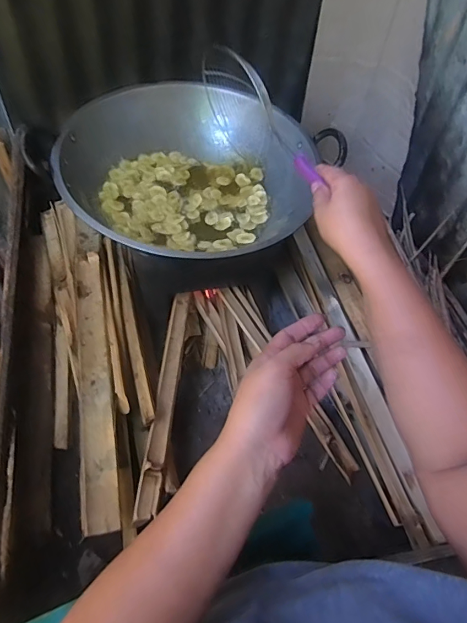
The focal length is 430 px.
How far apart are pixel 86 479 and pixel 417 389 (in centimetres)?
44.3

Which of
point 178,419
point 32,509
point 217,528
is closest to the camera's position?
point 217,528

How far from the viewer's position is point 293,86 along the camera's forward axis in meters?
0.984

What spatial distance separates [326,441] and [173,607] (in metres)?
0.453

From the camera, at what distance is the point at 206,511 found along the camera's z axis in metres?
0.314

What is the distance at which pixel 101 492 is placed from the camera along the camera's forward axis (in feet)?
1.904

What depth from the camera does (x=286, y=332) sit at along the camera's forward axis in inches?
16.14

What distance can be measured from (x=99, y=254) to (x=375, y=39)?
0.712 metres

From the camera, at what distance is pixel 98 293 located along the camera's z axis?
2.483ft

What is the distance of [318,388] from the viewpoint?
16.01 inches

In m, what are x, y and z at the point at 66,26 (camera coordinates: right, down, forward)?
(-0.323, -0.551, 0.831)

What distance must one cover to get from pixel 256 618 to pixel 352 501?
16.29 inches

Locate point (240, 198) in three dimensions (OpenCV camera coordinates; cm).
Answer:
(1.2, -19.5, 74.6)

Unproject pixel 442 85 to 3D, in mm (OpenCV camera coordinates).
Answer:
(388, -419, 800)

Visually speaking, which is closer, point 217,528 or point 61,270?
point 217,528

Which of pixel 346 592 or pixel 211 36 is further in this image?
pixel 211 36

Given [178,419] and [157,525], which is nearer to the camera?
[157,525]

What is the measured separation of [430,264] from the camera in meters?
0.897

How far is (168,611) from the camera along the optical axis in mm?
306

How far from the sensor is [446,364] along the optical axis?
39.3cm

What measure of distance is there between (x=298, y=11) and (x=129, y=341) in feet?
2.427

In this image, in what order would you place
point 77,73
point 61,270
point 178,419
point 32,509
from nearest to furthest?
point 32,509 → point 178,419 → point 61,270 → point 77,73

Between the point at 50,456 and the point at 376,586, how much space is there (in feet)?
1.669
